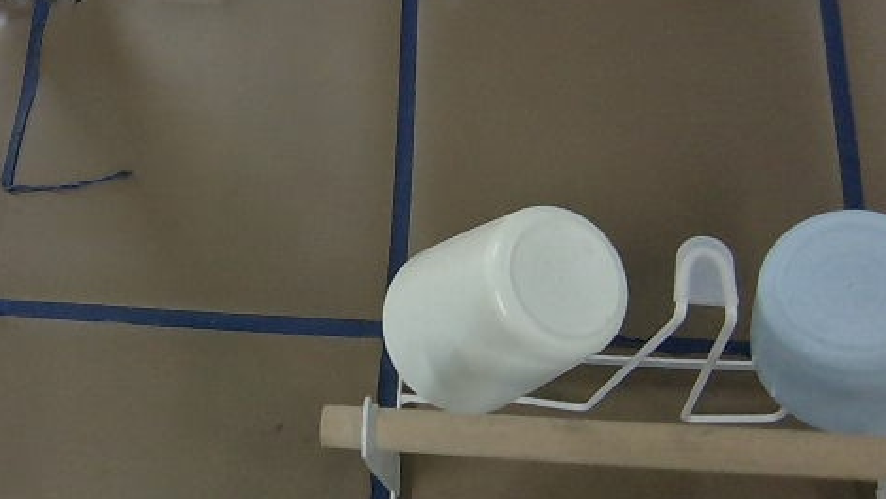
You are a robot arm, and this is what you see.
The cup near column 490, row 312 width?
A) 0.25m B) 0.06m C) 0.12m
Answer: B
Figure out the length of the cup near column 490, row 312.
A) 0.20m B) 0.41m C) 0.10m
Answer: C
